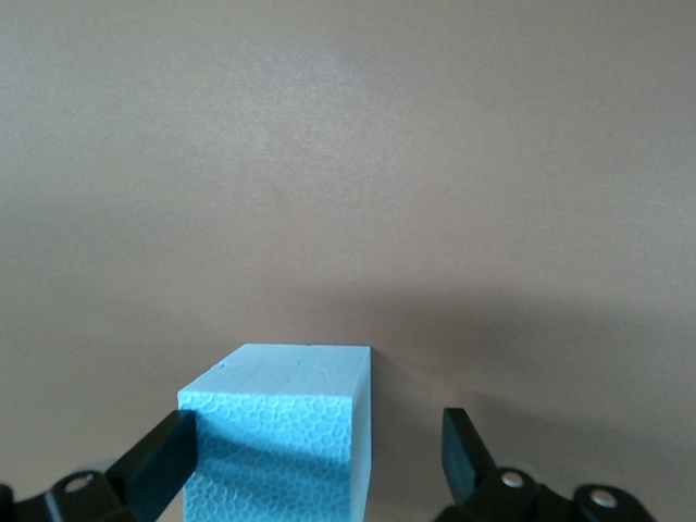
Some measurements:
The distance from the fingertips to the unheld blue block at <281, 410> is 32 millimeters.
